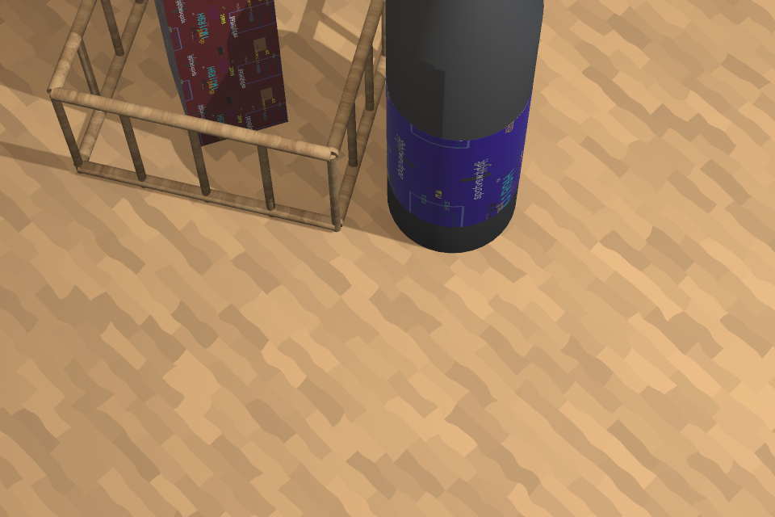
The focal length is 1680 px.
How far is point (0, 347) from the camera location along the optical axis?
3.589 feet

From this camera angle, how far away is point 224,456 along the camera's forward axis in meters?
1.062

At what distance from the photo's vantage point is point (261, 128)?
45.65 inches

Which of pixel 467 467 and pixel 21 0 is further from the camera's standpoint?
pixel 21 0

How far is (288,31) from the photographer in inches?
47.08

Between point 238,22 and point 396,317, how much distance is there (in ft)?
0.719

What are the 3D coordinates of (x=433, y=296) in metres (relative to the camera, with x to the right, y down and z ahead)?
(0.030, 0.025, 1.108)

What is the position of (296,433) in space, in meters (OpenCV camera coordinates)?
(-0.058, 0.111, 1.068)

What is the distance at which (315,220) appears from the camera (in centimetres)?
112.1

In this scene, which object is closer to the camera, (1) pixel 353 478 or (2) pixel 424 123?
(2) pixel 424 123

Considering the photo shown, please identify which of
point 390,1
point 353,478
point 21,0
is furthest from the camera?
point 21,0

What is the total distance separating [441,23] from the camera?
89.6 cm

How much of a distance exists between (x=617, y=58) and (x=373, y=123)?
0.180 metres

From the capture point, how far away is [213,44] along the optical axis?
1.049m

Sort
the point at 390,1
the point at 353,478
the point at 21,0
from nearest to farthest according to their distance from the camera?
the point at 390,1 → the point at 353,478 → the point at 21,0

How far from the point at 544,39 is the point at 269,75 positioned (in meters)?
0.212

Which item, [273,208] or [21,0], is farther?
[21,0]

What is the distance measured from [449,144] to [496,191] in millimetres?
81

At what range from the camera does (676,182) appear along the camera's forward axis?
1.143m

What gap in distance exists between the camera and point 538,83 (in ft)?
3.860

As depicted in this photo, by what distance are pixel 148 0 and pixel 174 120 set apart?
0.646 feet

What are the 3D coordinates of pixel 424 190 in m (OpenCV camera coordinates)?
(0.023, -0.043, 1.049)

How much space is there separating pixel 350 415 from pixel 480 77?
0.264 m
